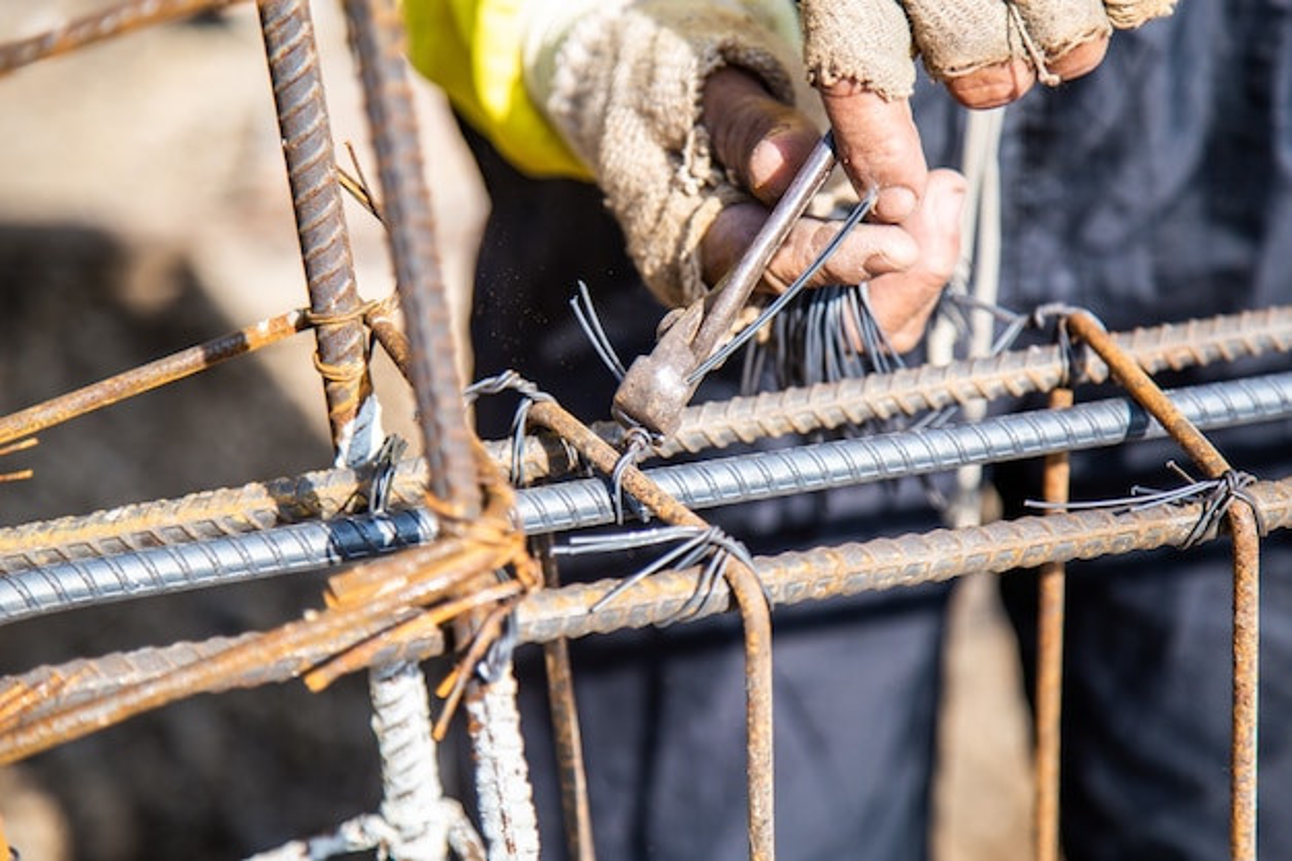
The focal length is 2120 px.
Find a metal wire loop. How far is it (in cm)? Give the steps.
Location: (669, 560)
Edge pixels: (554, 552), (756, 568)
Apparent size = √((756 − 554)² + (568 − 552)²) = 203 px
Real size ≈ 5.4 cm
Depth = focal length × real size ÷ apparent size = 2120 × 5.4 ÷ 203 = 56.4 cm
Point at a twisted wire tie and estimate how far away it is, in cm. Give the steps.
Location: (337, 323)
Edge pixels: (335, 380), (347, 308)
Apparent size = √((347 − 335)² + (380 − 308)²) = 73 px
Real size ≈ 2.2 cm
Depth = focal length × real size ÷ apparent size = 2120 × 2.2 ÷ 73 = 63.9 cm
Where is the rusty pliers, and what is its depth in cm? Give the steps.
Location: (713, 314)
Edge pixels: (630, 426), (832, 137)
Apparent size = √((832 − 630)² + (426 − 137)²) = 353 px
Real size ≈ 10.2 cm
Depth = focal length × real size ÷ apparent size = 2120 × 10.2 ÷ 353 = 61.3 cm
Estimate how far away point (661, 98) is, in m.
0.69
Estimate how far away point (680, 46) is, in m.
0.69
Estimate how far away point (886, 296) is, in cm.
68.6
